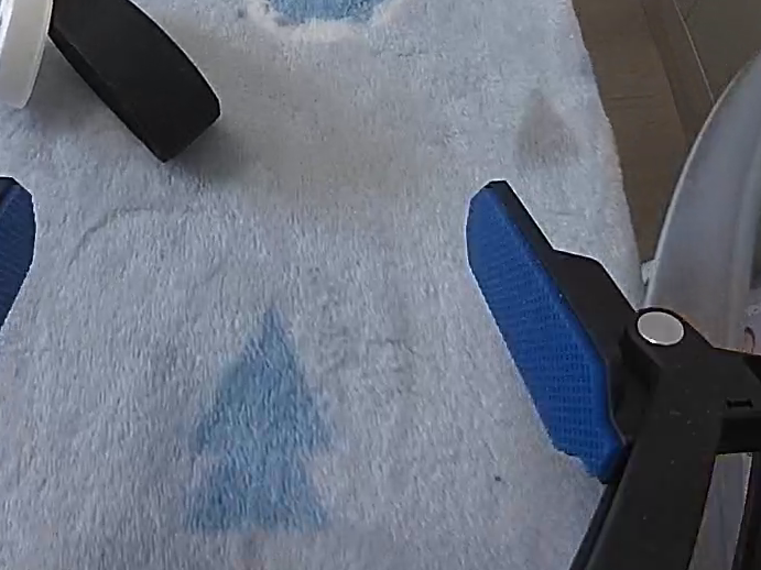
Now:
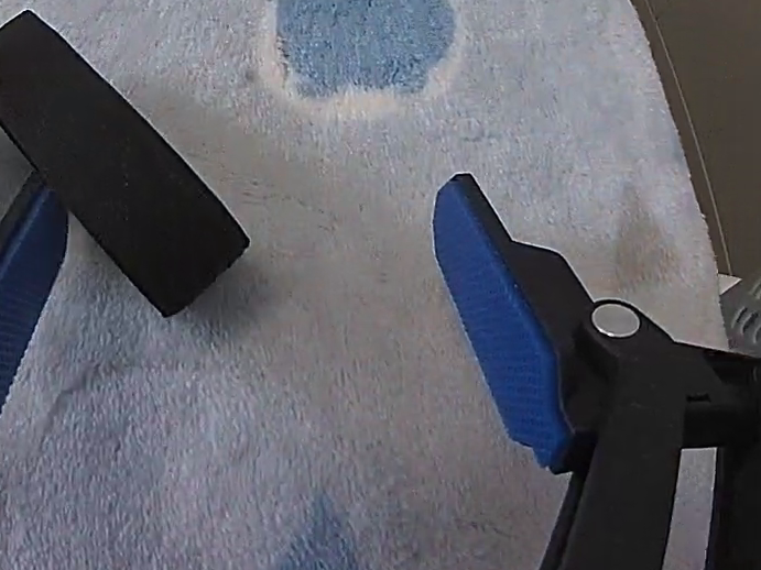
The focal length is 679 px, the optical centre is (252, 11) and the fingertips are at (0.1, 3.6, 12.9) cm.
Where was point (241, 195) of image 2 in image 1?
[228, 92]
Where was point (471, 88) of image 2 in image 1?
[408, 19]
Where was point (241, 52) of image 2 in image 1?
out of view
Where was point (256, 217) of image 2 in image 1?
[238, 106]
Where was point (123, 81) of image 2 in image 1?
[149, 21]
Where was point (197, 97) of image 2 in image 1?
[202, 28]
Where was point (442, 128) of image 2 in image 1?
[381, 46]
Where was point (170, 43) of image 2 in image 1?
out of view
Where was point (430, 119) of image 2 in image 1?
[372, 40]
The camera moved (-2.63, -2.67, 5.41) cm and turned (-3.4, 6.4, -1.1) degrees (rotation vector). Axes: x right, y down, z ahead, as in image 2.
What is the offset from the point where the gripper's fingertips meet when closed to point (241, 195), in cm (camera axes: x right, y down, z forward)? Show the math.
In image 1: (228, 92)
Lens distortion: small
Without the rotation = (228, 92) rotated by (3.4, -6.4, 1.1) degrees = (151, 51)
Shift in y = 51 - 195 = -144 px
Pixels from centre = 51 - 11 = 40 px
Depth = (focal length * move down - pixels from centre * move ahead) / shift = (679 * (-2.67) - 40 * 5.41) / (-144) = (-1812.93 - 216.4) / (-144) = -2029.33 / (-144) = 14.1 cm
Right of the camera = (x - centre x) * depth / focal length = (241 - 252) * 14.1 / 679 = -0.2 cm
Down from the camera = (y - centre y) * depth / focal length = (195 - 11) * 14.1 / 679 = 3.8 cm
From the fingertips = (right, down, depth) - fingertips = (-0.2, 3.8, 14.1) - (0.1, 3.6, 12.9) = (-0.3, 0.2, 1.2) cm
Would the fingertips close on that exact spot? maybe
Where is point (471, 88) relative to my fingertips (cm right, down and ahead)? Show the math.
In image 1: (408, 19)
Lens distortion: small
Without the rotation = (408, 19) rotated by (3.4, -6.4, 1.1) degrees = (330, -19)
Shift in x = 330 - 471 = -141 px
Pixels from centre = 330 - 252 = 78 px
Depth = (focal length * move right - pixels from centre * move ahead) / shift = (679 * (-2.63) - 78 * 5.41) / (-141) = (-1785.77 - 421.98) / (-141) = -2207.75 / (-141) = 15.7 cm
Right of the camera ~ 5.3 cm
Down from the camera ~ 1.9 cm
From the fingertips = (right, down, depth) - fingertips = (5.3, 1.9, 15.7) - (0.1, 3.6, 12.9) = (5.2, -1.7, 2.8) cm
Would the fingertips close on that exact spot? no
